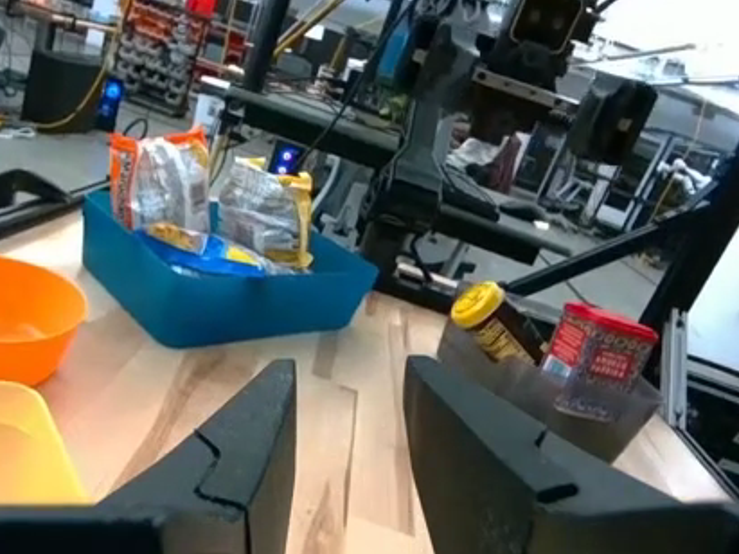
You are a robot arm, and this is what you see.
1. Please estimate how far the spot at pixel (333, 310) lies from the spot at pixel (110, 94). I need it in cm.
That's roughly 423.4 cm.
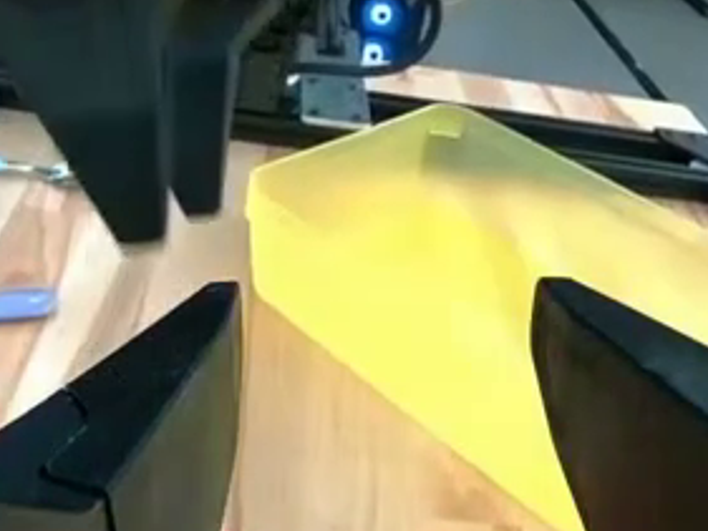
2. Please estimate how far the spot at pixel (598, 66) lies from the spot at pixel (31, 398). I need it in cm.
That's roughly 330.3 cm.
